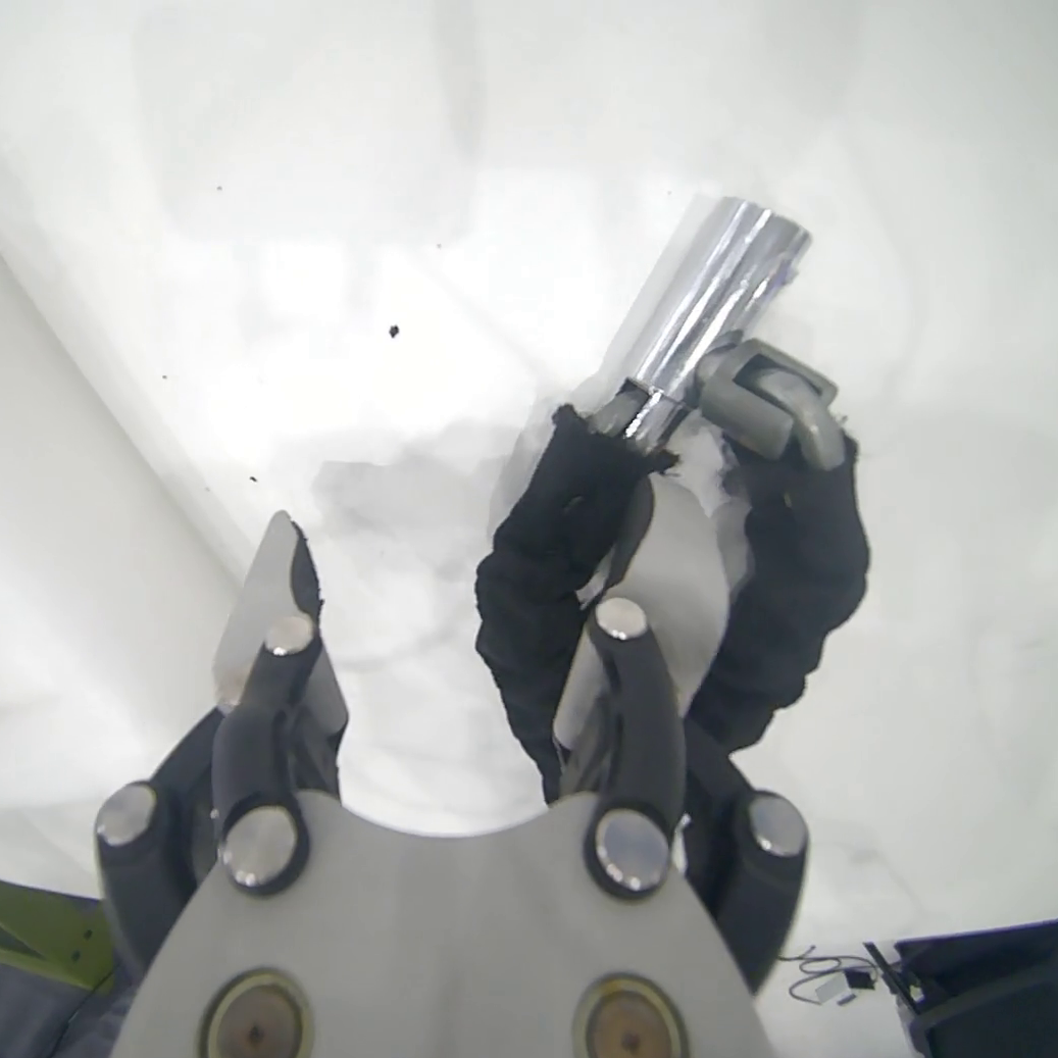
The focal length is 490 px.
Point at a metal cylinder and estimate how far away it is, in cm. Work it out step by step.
Position in the image: (744, 252)
Opposite edges: (672, 279), (752, 324)
Apparent size = sqrt((752 - 672)**2 + (324 - 279)**2) = 92 px
True size ~ 1.7 cm
Depth = focal length * true size / apparent size = 490 * 1.7 / 92 = 9.1 cm
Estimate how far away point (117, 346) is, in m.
0.121
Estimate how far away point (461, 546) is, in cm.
13.9
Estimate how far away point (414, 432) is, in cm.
12.3
